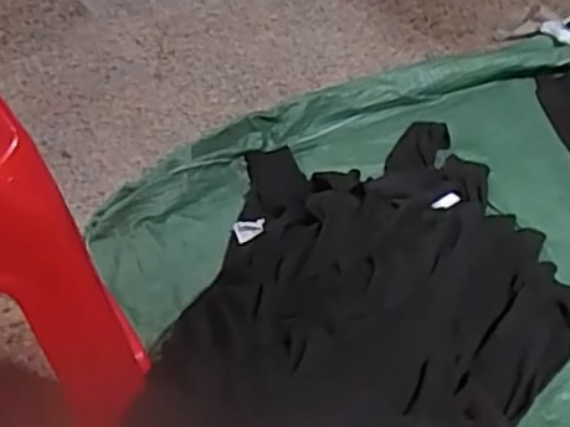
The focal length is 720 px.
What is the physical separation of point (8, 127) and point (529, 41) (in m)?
1.199

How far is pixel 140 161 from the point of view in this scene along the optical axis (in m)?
1.296

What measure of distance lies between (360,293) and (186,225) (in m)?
0.403

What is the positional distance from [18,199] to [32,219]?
2.0 centimetres

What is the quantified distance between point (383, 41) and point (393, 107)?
310 mm

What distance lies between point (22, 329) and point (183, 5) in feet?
3.059

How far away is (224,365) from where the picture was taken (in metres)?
0.813

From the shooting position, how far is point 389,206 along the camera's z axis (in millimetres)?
993

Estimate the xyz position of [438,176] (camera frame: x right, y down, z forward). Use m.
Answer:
(0.267, -0.064, 1.245)

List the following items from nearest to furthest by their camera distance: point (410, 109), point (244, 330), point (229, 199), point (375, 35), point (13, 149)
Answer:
point (13, 149) → point (244, 330) → point (229, 199) → point (410, 109) → point (375, 35)

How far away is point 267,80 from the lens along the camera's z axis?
4.884ft

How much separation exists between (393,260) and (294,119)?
46.8 centimetres

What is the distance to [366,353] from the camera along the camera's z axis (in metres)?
0.820

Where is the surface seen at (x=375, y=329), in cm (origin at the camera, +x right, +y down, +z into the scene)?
(10.3, 13.0, 83.1)

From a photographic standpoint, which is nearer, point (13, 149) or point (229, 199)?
point (13, 149)

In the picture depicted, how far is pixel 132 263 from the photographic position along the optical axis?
1.121 meters

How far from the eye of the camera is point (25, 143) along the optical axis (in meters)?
0.612

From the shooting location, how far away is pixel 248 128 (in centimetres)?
126.3

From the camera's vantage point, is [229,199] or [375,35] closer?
[229,199]

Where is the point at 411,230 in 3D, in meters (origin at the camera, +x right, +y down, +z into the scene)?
(0.167, 0.021, 0.952)

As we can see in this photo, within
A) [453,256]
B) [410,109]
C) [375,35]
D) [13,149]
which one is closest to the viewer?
[13,149]

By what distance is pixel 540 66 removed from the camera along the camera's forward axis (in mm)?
1441

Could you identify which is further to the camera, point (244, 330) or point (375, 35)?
point (375, 35)
